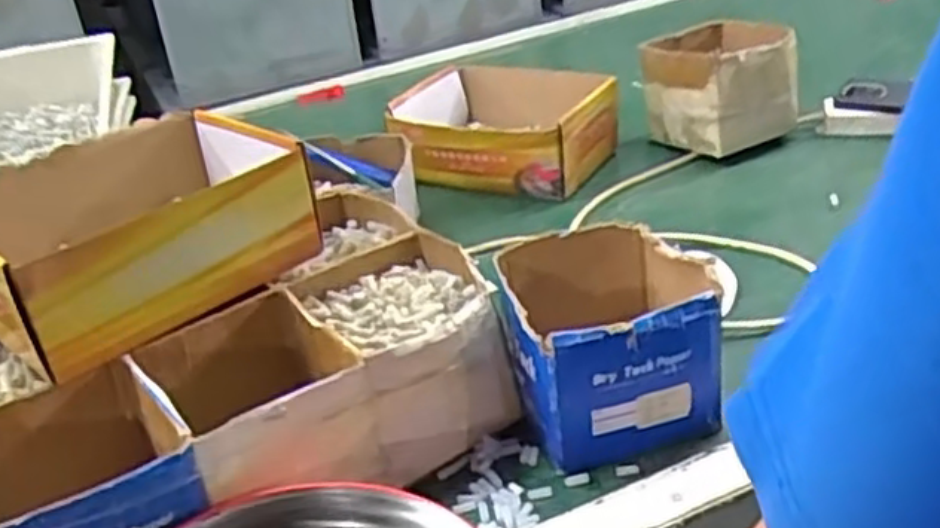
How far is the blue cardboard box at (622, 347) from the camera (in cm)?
70.7
